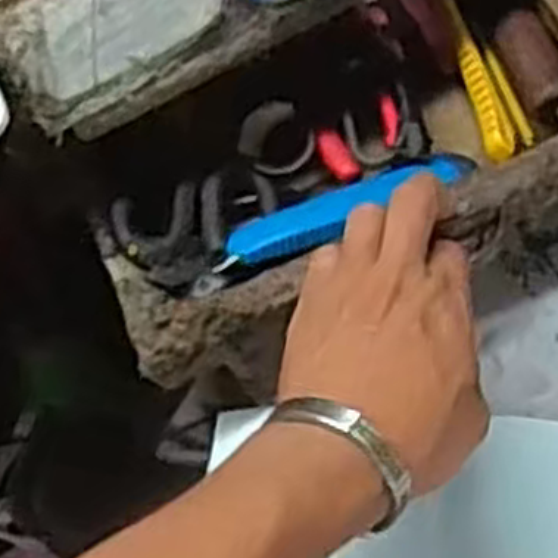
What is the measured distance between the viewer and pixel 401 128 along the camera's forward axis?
0.603 m

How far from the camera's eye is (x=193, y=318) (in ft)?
1.795

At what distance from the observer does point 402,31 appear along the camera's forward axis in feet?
2.113

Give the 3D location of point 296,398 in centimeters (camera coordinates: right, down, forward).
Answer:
(0.8, 4.9, 47.5)

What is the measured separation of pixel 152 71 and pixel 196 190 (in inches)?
3.32

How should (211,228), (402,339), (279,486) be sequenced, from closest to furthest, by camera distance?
(279,486)
(402,339)
(211,228)

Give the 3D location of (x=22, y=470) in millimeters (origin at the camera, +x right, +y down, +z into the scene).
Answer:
(-220, 164, 1024)

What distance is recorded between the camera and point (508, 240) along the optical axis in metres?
0.644

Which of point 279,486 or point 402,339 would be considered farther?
point 402,339

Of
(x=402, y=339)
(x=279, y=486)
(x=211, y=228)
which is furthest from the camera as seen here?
(x=211, y=228)

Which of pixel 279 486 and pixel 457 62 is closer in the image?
pixel 279 486

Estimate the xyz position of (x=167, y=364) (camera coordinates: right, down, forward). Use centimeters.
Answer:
(-5.3, 4.0, 55.6)

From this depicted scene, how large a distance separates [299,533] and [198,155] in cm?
24.9

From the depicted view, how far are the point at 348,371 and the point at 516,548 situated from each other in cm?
15.8

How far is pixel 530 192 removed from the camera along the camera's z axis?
1.877 ft

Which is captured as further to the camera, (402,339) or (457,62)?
(457,62)

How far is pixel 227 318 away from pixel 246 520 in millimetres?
157

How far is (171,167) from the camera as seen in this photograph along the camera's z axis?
606mm

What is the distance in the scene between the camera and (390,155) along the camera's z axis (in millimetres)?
601

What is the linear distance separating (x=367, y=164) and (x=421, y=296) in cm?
12.9

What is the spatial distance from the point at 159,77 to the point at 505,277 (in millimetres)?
233

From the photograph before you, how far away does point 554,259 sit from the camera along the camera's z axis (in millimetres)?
641

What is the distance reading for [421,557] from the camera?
55.4 centimetres
